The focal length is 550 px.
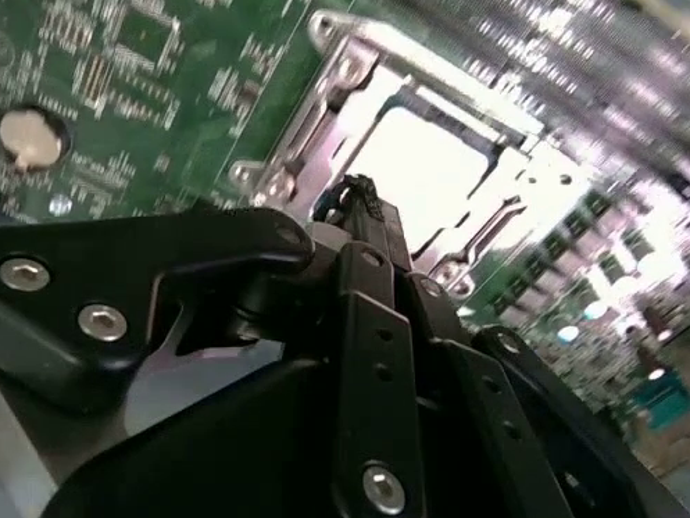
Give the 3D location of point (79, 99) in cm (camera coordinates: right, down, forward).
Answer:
(-8.7, -5.2, 17.5)

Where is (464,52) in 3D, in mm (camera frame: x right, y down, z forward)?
(35, -61, 164)

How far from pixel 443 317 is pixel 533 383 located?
0.073 feet

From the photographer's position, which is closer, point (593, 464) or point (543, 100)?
point (593, 464)

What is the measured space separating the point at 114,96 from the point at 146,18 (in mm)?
28

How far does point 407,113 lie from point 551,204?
0.06m

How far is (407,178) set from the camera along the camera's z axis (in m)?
0.18

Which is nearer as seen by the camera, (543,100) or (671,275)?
(543,100)

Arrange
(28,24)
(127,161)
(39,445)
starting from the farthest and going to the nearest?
1. (127,161)
2. (28,24)
3. (39,445)

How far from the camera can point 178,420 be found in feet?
0.23

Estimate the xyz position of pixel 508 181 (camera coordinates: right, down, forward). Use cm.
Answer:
(5.4, -2.6, 18.5)

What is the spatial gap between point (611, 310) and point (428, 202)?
0.313 feet

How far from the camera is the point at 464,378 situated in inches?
3.75

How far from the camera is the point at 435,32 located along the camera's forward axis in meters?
0.16

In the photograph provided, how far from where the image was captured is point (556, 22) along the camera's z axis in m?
0.16

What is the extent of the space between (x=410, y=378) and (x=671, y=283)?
0.17 meters

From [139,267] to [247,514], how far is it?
4.2cm

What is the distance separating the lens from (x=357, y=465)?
66mm

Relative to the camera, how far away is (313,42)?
0.16 metres

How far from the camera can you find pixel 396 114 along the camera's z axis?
0.556 ft

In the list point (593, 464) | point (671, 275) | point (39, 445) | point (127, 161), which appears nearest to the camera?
point (39, 445)

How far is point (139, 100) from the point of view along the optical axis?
0.576 ft

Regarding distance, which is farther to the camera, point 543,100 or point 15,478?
point 543,100
